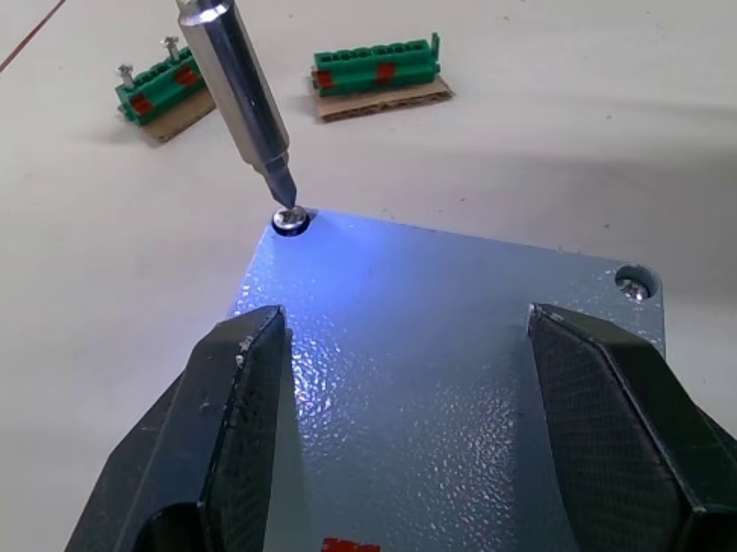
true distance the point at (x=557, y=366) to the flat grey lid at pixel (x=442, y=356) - 1.9 cm
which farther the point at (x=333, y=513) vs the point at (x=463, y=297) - The point at (x=463, y=297)
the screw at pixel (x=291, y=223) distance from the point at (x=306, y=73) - 15.2 cm
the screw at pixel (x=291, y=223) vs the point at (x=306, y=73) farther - The point at (x=306, y=73)
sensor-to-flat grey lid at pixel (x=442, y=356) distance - 9.9 cm
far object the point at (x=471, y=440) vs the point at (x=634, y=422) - The point at (x=471, y=440)
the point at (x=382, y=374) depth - 10.0 cm
